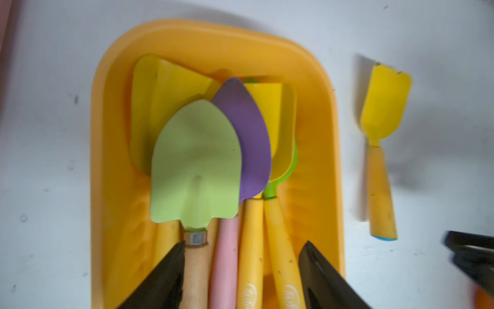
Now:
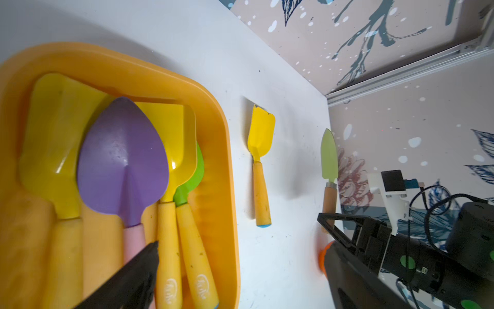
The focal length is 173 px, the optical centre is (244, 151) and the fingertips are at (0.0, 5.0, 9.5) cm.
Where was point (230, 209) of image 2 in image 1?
[334, 213]
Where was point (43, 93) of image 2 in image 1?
[141, 78]
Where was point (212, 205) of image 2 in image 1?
[308, 203]
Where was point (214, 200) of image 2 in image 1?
[311, 197]
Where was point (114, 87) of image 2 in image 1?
[204, 66]
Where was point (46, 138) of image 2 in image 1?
[147, 124]
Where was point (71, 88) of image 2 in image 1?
[165, 70]
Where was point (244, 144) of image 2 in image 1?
[355, 121]
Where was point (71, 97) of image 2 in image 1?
[164, 80]
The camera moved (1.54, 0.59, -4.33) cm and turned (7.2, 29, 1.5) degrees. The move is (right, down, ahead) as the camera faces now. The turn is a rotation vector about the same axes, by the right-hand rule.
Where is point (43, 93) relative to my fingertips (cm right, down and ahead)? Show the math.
Same point in image 1: (141, 78)
Lens distortion: small
Corrected for the turn = (141, 78) rotated by (-7.2, -29, -1.5) degrees = (-39, 69)
Parallax in x = -39 - 43 = -82 px
Pixels from centre = -39 - 244 = -283 px
Depth = (focal length * move right - pixels from centre * move ahead) / parallax = (173 * 1.54 - (-283) * (-4.33)) / (-82) = (266.42 - 1225.39) / (-82) = -958.97 / (-82) = 11.7 cm
Right of the camera ~ -13.6 cm
Down from the camera ~ -3.7 cm
Offset = (right, down, depth) - fingertips = (-13.6, -3.7, 11.7) - (0.0, 5.0, 9.5) = (-13.6, -8.7, 2.2) cm
Is that point where the fingertips would close? no
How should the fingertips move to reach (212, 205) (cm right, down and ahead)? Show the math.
Same point in image 1: (308, 203)
Lens distortion: small
Corrected for the turn = (308, 203) rotated by (-7.2, -29, -1.5) degrees = (220, 224)
Parallax in y = 224 - 205 = 19 px
Pixels from centre = 224 - 151 = 73 px
Depth = (focal length * move down - pixels from centre * move ahead) / parallax = (173 * 0.59 - 73 * (-4.33)) / 19 = (102.07 - (-316.09)) / 19 = 418.16 / 19 = 22.0 cm
Right of the camera ~ -4.1 cm
Down from the camera ~ 6.4 cm
Offset = (right, down, depth) - fingertips = (-4.1, 6.4, 22.0) - (0.0, 5.0, 9.5) = (-4.1, 1.4, 12.5) cm
Is that point where the fingertips would close? no
